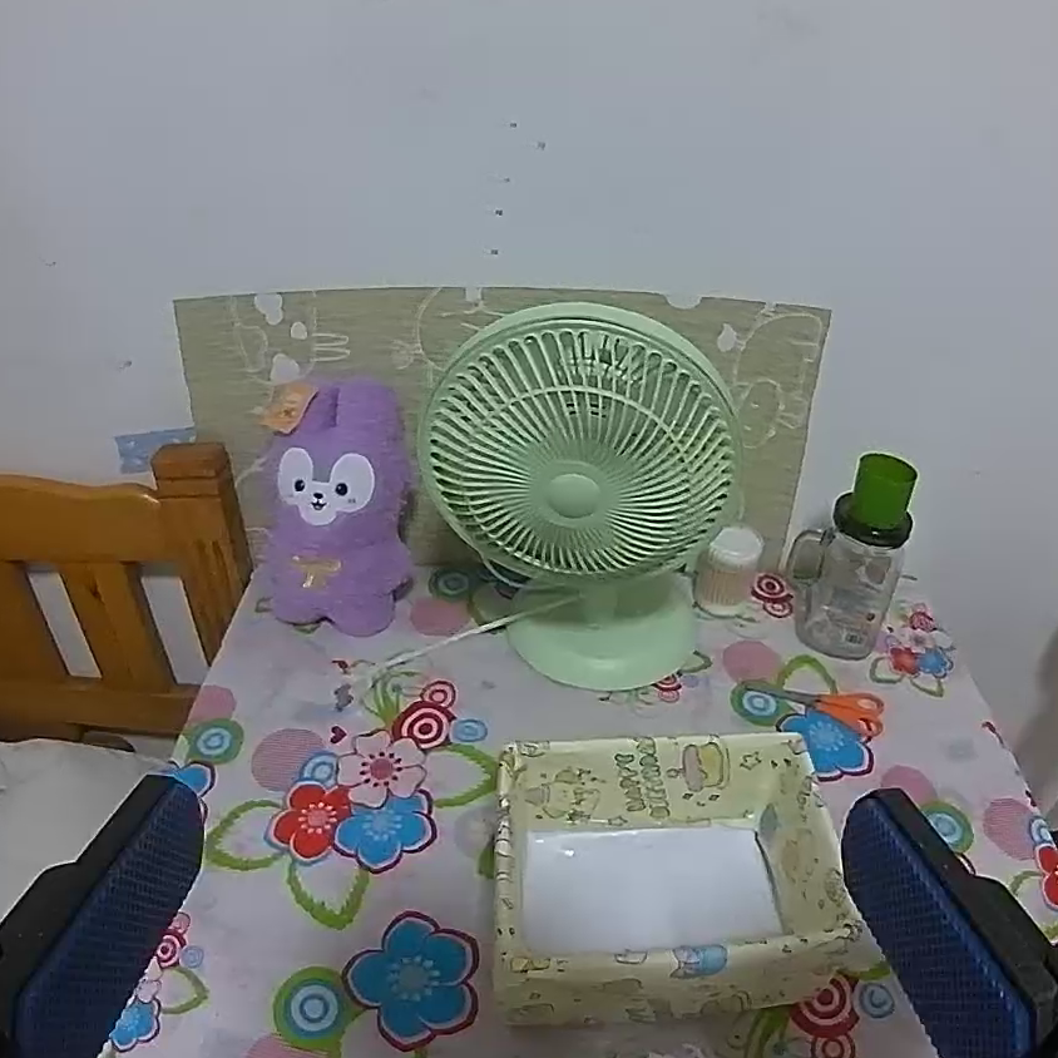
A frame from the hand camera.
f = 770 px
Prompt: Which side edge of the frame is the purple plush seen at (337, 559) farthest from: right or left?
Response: Right.

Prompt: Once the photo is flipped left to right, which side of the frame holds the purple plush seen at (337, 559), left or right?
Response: Right.

